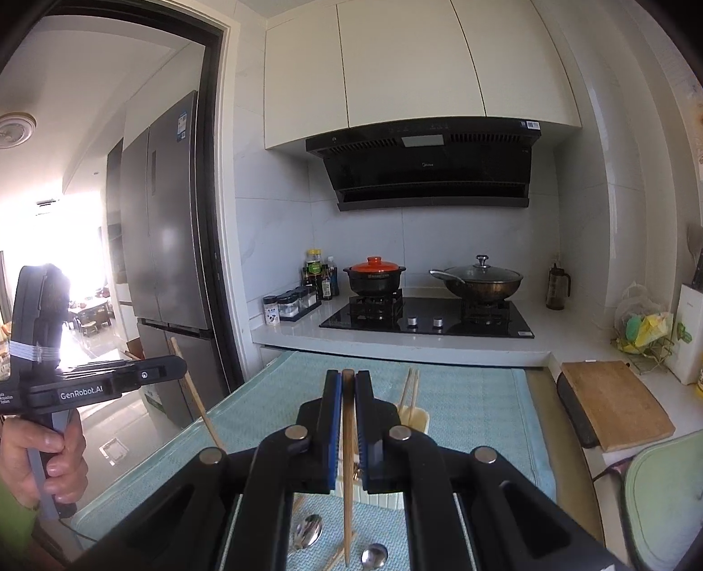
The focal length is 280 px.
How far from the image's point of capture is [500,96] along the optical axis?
687 mm

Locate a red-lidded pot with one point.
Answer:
(376, 274)

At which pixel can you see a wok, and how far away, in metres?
(482, 281), 0.839 metres

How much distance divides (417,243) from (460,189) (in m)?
0.341

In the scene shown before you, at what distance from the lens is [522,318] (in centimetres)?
88.9

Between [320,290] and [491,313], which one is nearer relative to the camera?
[491,313]

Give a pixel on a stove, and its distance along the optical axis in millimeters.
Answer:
[427, 319], 979 millimeters

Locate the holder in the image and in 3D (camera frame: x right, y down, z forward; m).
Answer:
(421, 418), at (0.110, 0.206, 0.388)

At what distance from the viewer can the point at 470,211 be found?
3.822 ft

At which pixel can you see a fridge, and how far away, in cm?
(170, 245), 101.8 cm

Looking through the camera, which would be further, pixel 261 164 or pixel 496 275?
pixel 261 164

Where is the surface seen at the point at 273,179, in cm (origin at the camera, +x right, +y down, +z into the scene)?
(-33.7, -46.7, 111.3)

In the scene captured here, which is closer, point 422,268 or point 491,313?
point 491,313

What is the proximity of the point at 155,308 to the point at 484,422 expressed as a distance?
1492 millimetres

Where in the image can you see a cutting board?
(615, 405)

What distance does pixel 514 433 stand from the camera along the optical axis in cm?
44.2

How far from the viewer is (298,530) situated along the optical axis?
0.277 m

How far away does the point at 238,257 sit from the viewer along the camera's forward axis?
0.932 metres

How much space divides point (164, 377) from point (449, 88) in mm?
1073

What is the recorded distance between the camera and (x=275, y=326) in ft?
3.356

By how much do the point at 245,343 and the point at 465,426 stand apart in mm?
799

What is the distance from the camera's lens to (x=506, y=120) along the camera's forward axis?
0.712 meters

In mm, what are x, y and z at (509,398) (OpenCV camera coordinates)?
(391, 269, 559)
